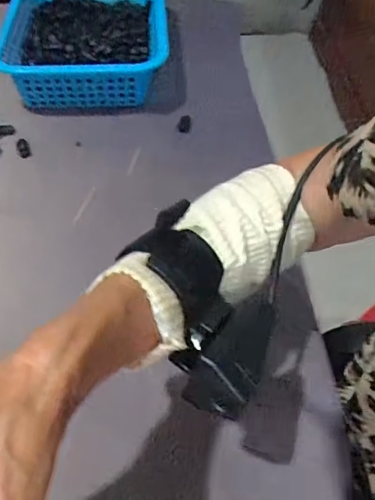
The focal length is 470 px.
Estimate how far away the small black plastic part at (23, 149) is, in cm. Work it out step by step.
Opposite edges: (19, 138), (25, 158)
True span ≈ 2.6 cm
Span in pixels = √((25 - 19)² + (158 - 138)²) = 21 px
Depth = focal length · true span / span in pixels = 470 · 2.6 / 21 = 58.2 cm
